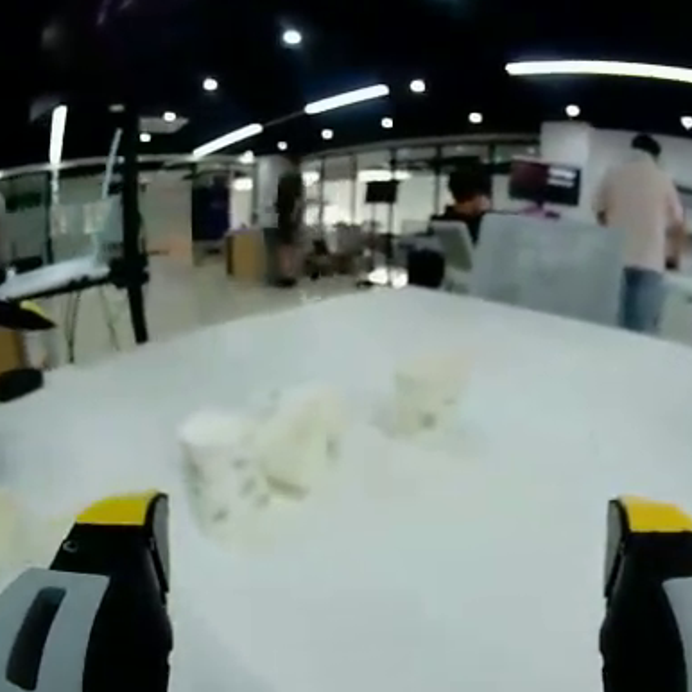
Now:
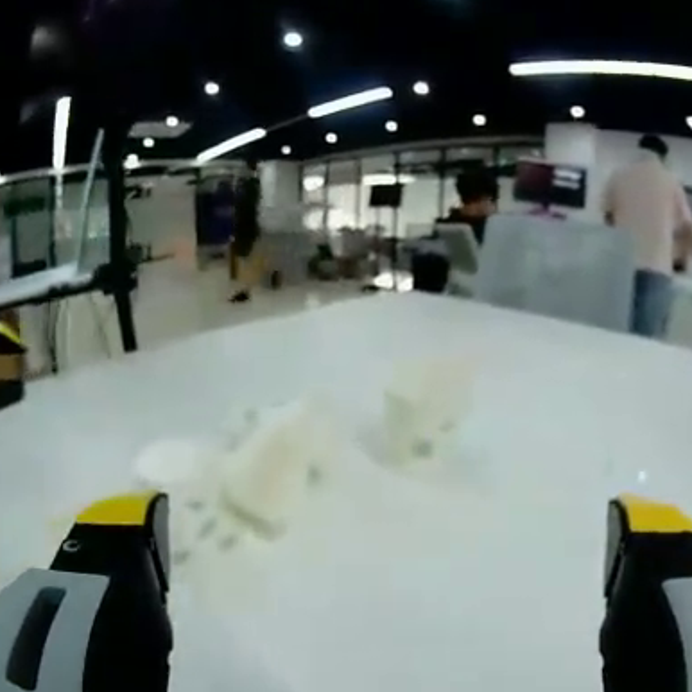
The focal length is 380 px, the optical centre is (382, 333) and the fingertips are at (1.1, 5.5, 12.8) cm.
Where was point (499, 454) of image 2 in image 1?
[497, 436]
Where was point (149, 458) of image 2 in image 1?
[175, 439]
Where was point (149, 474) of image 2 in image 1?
[175, 454]
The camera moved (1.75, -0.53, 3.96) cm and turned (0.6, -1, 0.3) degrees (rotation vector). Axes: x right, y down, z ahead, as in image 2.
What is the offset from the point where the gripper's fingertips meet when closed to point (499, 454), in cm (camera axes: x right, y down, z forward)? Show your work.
In image 1: (497, 436)
Lens distortion: too large to triangulate
Depth by eye ~ 35.1 cm
Right of the camera ~ 11.6 cm
Down from the camera ~ 12.0 cm
From the fingertips = (right, down, depth) - fingertips = (11.6, 12.0, 35.1) - (1.1, 5.5, 12.8) = (10.5, 6.5, 22.3) cm
Between the fingers? no
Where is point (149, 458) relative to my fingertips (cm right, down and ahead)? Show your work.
In image 1: (175, 439)
Lens distortion: too large to triangulate
Depth by eye ~ 19.0 cm
Right of the camera ~ -14.1 cm
Down from the camera ~ 7.6 cm
From the fingertips = (right, down, depth) - fingertips = (-14.1, 7.6, 19.0) - (1.1, 5.5, 12.8) = (-15.2, 2.1, 6.2) cm
Between the fingers? no
